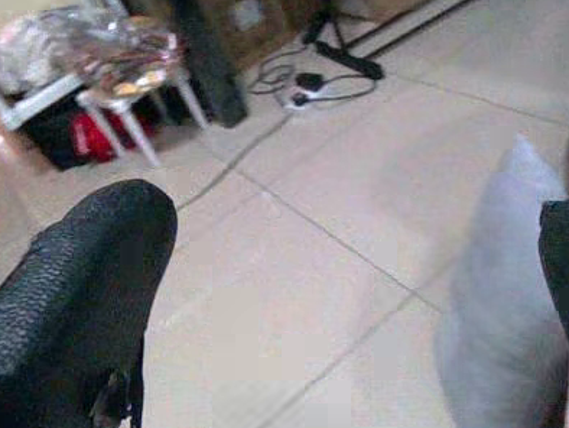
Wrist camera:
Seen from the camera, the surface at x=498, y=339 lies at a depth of 686 millimetres.
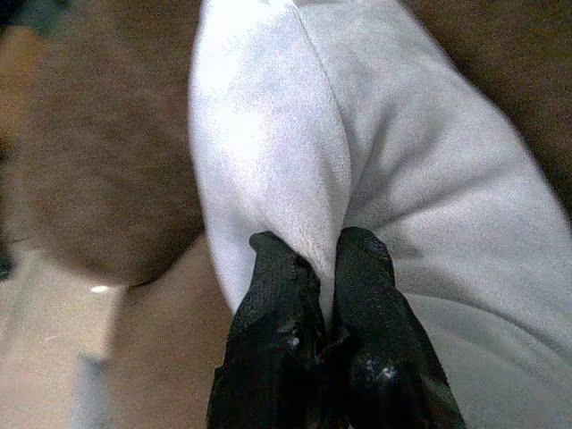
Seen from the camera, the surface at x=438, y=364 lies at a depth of 60 millimetres.
